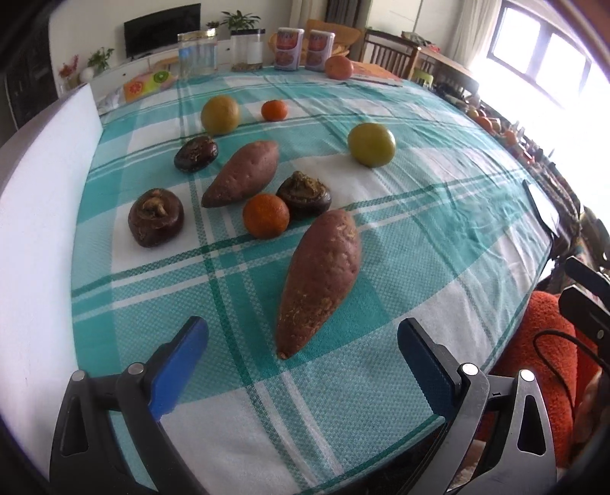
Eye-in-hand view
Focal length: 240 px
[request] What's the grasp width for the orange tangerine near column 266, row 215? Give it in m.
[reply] 0.032m
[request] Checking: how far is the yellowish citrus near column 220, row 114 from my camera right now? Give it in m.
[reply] 0.218m
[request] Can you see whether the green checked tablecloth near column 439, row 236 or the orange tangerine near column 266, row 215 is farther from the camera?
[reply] The green checked tablecloth
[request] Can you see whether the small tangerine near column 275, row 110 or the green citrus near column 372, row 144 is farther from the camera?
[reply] The small tangerine
